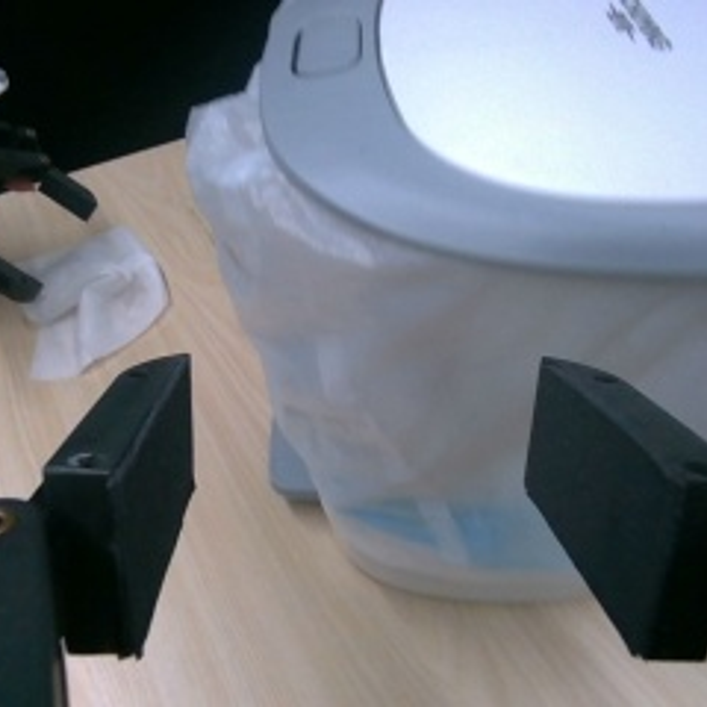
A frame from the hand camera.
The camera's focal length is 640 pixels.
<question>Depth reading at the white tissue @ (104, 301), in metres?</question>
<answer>about 0.473 metres</answer>
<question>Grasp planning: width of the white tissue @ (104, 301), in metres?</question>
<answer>about 0.097 metres</answer>
